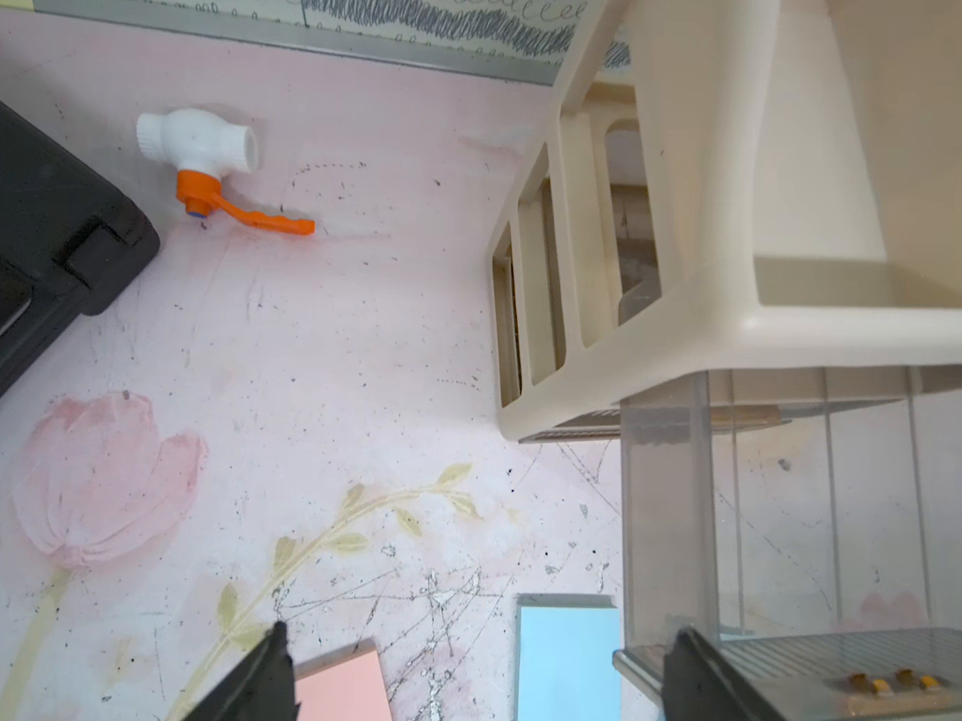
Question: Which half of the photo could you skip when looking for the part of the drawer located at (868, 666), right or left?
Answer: left

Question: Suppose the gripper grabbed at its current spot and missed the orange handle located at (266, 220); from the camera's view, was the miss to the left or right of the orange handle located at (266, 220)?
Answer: right

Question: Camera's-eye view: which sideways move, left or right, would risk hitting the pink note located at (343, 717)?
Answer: left

